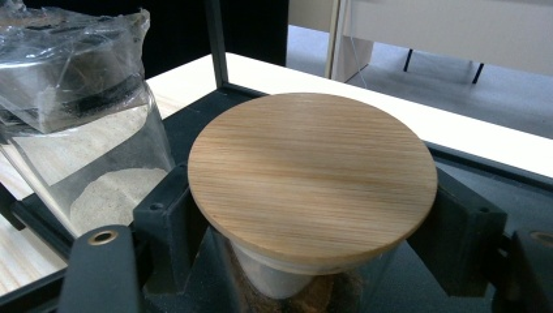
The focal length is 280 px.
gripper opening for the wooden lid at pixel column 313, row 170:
5 centimeters
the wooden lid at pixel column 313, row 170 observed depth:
7 centimeters
